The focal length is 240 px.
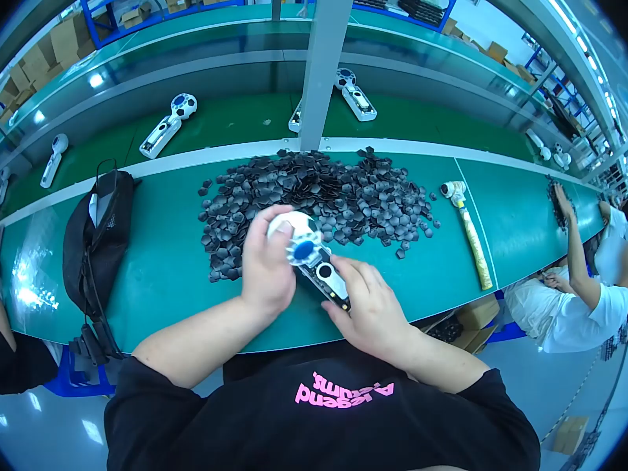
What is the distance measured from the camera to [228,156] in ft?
1.411

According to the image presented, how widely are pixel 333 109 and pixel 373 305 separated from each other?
48.3 centimetres

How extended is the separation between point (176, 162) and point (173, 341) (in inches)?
13.63

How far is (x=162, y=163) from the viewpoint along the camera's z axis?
0.409 m

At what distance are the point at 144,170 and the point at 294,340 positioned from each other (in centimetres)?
43.7

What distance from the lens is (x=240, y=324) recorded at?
0.258 metres

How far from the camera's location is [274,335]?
32.7 centimetres

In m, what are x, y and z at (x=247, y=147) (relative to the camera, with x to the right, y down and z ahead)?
(-0.131, -0.177, 0.447)

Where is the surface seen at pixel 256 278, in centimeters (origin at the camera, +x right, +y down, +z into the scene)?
(-6.4, 4.7, 26.1)

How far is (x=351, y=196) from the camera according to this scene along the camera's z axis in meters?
0.430

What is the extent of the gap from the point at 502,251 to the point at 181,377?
69.5 centimetres

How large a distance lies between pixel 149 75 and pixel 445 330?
1.865 metres

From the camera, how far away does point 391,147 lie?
0.503m

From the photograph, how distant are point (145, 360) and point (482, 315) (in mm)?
1302

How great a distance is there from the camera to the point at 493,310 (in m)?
0.938

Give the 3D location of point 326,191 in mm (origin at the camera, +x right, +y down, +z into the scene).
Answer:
(22, -77, 417)

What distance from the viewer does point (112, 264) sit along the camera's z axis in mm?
315

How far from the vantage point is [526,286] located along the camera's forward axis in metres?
0.781
